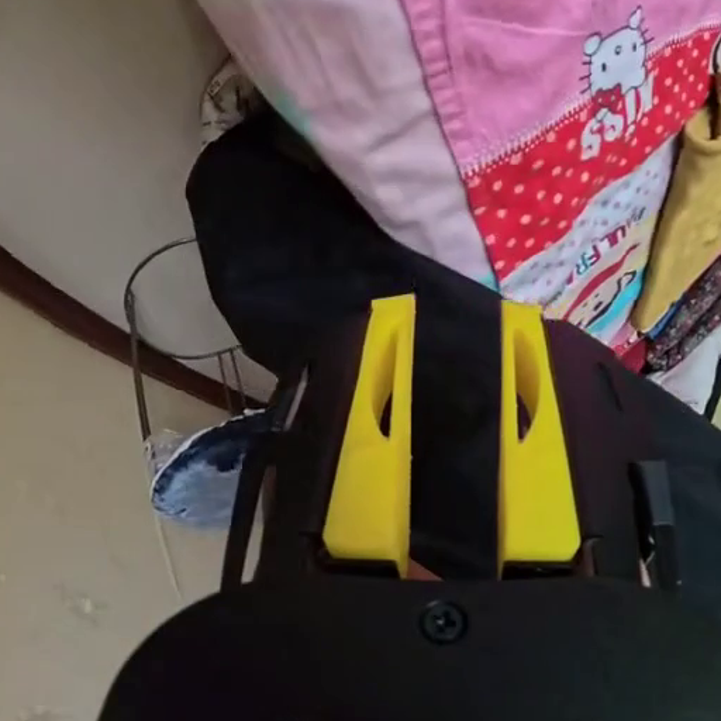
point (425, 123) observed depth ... 22.2 centimetres
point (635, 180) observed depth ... 35.7 centimetres
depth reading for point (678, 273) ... 55.9 centimetres
